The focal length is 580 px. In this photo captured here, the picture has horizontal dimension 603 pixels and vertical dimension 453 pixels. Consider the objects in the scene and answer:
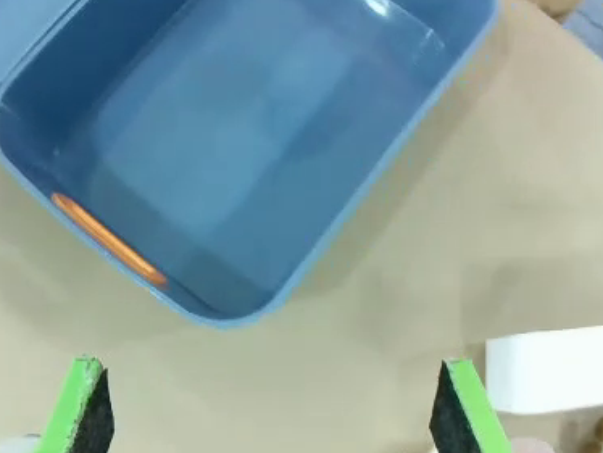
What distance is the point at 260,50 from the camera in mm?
406

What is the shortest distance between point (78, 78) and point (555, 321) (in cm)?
37.0

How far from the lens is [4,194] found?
383 mm

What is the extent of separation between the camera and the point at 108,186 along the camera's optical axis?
0.38m

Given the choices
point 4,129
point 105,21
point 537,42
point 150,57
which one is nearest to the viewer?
point 4,129

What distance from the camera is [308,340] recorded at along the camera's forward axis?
38.0 cm

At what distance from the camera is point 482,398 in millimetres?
119

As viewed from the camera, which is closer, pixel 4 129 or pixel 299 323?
pixel 4 129

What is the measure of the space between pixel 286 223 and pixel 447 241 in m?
0.11

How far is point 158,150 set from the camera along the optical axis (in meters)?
0.39

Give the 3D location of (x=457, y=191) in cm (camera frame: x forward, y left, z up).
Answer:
(40.5, -11.1, 2.5)

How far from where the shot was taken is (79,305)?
1.226 ft

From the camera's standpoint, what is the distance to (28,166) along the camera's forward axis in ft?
1.09

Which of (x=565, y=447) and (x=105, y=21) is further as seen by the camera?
(x=565, y=447)

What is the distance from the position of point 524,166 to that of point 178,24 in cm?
27.6

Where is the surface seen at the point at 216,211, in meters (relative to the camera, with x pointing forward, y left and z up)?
(0.382, 0.056, 0.010)

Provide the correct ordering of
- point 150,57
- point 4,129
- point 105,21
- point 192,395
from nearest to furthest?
1. point 4,129
2. point 105,21
3. point 192,395
4. point 150,57

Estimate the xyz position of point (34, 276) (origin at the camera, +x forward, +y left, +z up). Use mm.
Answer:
(375, 184, -35)

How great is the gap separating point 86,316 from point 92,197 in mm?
82

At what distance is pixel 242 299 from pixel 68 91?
17.8 centimetres

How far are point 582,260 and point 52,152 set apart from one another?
0.39 meters

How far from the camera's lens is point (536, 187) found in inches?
16.11
